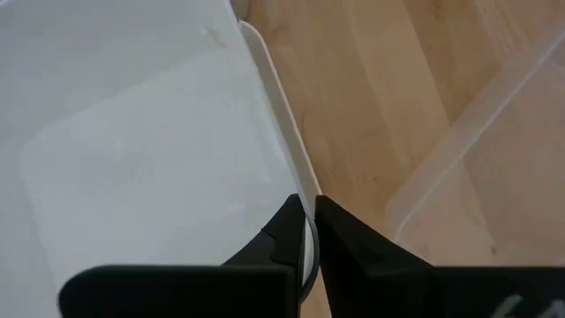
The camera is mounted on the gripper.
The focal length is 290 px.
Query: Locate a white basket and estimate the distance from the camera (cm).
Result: column 141, row 140, 22 cm
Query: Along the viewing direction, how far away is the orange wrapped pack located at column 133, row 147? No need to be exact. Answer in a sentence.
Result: This photo doesn't show any orange wrapped pack.
